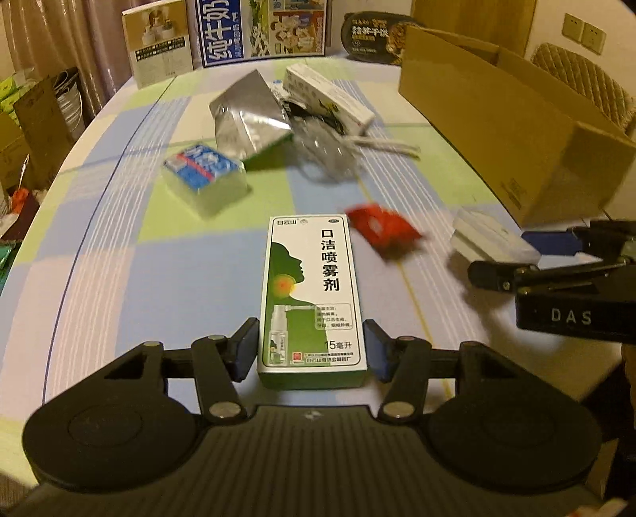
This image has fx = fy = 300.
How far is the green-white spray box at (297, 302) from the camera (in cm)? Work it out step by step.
Real size ≈ 5.3 cm
Edge pixels: (261, 303), (359, 301)
Size in the image = sqrt((359 - 261)^2 + (303 - 301)^2) = 98 px
Depth = focal length * real size / size in the image = 300 * 5.3 / 98 = 16.2 cm
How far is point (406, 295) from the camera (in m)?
0.21
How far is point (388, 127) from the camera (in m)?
0.37
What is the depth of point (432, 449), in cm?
4.7
